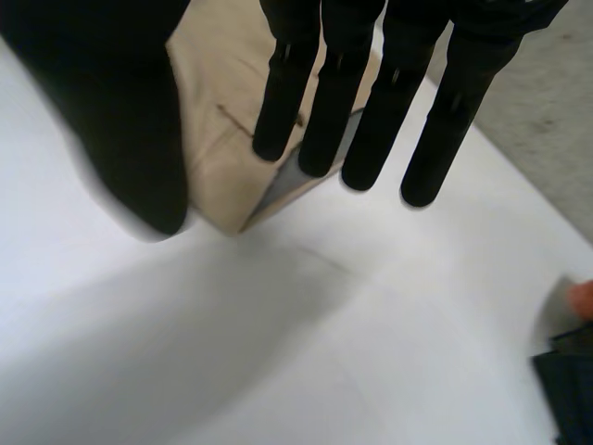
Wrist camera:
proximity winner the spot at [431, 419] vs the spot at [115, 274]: the spot at [115, 274]
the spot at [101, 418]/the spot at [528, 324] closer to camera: the spot at [101, 418]
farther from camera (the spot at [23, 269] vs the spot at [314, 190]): the spot at [314, 190]
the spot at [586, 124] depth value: 20.7 inches
